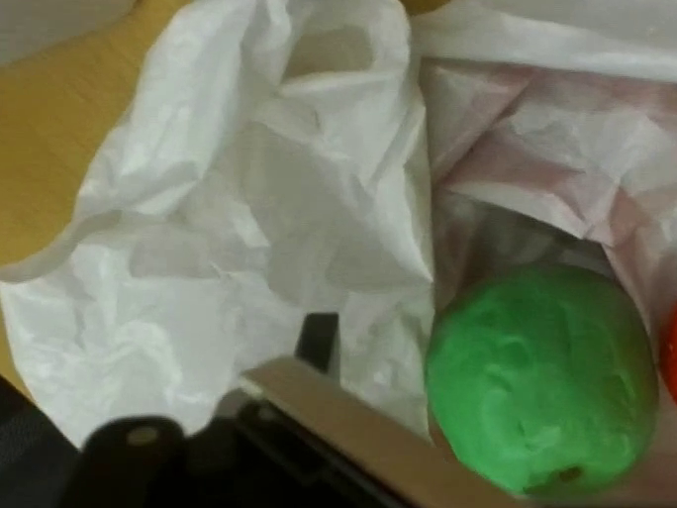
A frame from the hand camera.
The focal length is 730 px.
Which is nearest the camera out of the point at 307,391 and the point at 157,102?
point at 307,391

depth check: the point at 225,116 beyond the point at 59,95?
No

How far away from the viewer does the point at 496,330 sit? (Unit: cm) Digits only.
22.3

